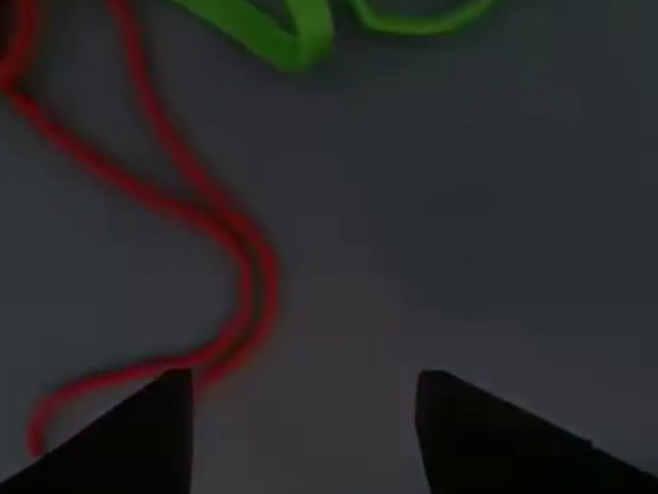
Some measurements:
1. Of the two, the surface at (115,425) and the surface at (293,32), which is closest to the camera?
the surface at (115,425)
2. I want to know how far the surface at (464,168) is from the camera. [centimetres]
12.2 cm
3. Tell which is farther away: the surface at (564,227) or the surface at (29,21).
the surface at (564,227)
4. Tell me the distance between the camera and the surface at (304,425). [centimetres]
14.8 cm
